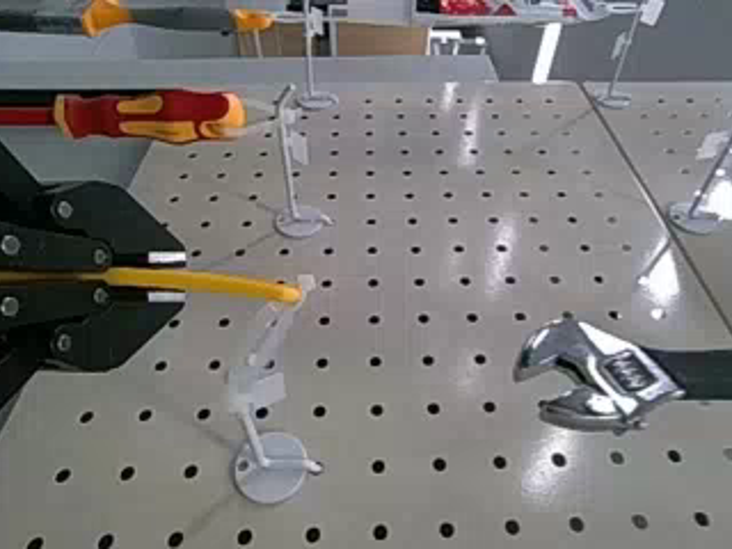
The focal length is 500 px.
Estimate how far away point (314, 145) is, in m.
0.413
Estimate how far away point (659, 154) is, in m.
0.416
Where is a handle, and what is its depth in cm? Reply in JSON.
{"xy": [177, 117], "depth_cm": 26.7}
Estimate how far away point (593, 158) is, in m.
0.407
